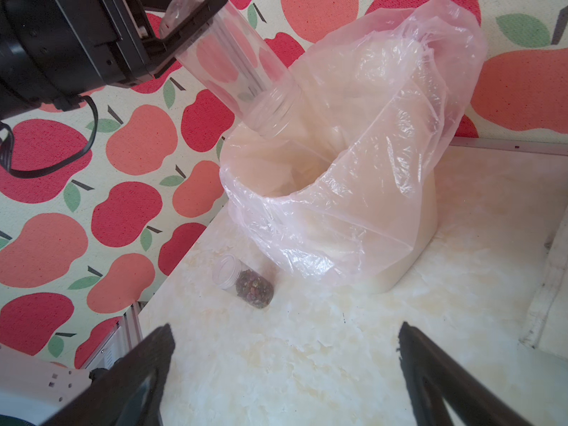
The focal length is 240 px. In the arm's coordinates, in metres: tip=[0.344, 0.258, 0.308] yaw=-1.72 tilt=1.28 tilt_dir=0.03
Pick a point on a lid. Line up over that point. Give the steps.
Lid: pixel (226, 268)
Where the gripper would land: (415, 415)
Offset right in the picture ~ -0.224 m
Offset up in the picture ~ 0.186 m
Picture right, in the arm's axes = (cos(yaw), sin(yaw)) = (cos(-1.72), sin(-1.72)) = (-0.149, -0.989)
Picture up, in the arm's axes = (-sin(yaw), cos(yaw)) = (0.989, -0.149)
Move = offset right * picture right + offset up * picture up = -0.224 * (-0.149, -0.989) + 0.186 * (0.989, -0.149) = (0.217, 0.194) m
New position = tip + move = (0.344, 0.258) + (0.217, 0.194) = (0.561, 0.452) m
Length of the move = sqrt(0.217**2 + 0.194**2) = 0.291 m
Lined up already (within 0.02 m)? 0.291 >= 0.02, so no
